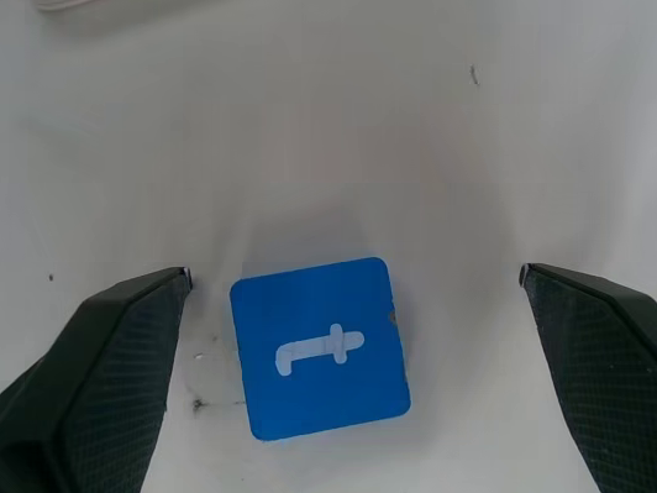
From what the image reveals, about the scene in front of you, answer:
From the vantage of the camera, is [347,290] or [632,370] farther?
[347,290]

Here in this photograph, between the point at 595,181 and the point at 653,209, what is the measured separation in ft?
0.050

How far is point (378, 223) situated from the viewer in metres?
0.109

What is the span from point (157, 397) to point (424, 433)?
2.19 inches

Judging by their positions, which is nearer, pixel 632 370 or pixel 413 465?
pixel 632 370

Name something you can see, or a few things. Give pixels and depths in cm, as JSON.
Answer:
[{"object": "blue block", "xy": [318, 347], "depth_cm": 9.2}]

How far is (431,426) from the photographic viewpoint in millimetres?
104

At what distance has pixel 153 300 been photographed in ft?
0.268

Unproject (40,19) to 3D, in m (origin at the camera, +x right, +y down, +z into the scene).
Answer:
(-0.062, -0.049, 0.104)

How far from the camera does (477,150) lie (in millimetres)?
111

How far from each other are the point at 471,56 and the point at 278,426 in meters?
0.092

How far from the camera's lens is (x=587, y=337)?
0.254ft

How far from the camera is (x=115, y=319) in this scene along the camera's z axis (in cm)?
7.0

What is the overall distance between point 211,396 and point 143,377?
0.029 m

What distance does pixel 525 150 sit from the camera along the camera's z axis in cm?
11.2

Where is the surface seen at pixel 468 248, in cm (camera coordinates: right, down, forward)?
(3.1, 0.1, 10.9)

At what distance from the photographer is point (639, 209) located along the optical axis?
4.39 inches

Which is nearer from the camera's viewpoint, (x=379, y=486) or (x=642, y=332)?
(x=642, y=332)
